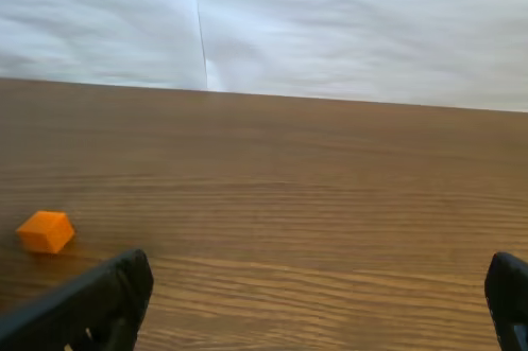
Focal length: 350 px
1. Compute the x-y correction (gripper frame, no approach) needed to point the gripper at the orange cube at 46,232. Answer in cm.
left: 24.3; down: 12.5
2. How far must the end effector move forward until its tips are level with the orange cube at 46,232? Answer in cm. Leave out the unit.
16.2
